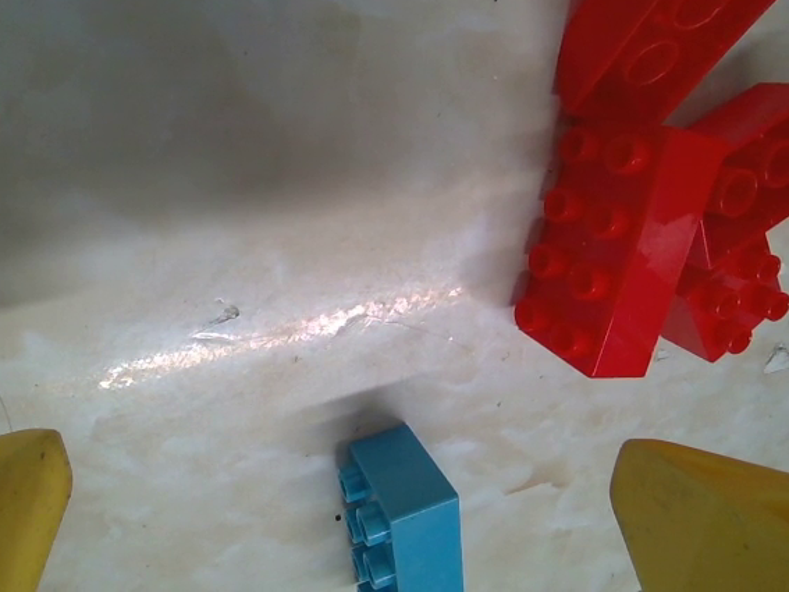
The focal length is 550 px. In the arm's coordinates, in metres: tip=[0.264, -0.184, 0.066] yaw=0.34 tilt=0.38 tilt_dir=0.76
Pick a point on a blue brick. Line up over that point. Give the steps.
Blue brick: pixel (405, 506)
Where the gripper would land: (270, 335)
Offset right in the picture ≈ 0.026 m
Offset up in the picture ≈ -0.039 m
Picture right, in the arm's axes = (cos(yaw), sin(yaw)) = (cos(0.34), sin(0.34)) = (0.943, 0.333)
Picture up, in the arm's axes = (-sin(yaw), cos(yaw)) = (-0.333, 0.943)
Move = offset right · picture right + offset up · picture up = 0.026 · (0.943, 0.333) + (-0.039) · (-0.333, 0.943) = (0.038, -0.028) m
Target = tip + move = (0.264, -0.184) + (0.038, -0.028) = (0.302, -0.212) m
Length of the move = √(0.038² + (-0.028)²) = 0.047 m
Lined up before moving (within 0.02 m)? 0.047 ≥ 0.02, so no
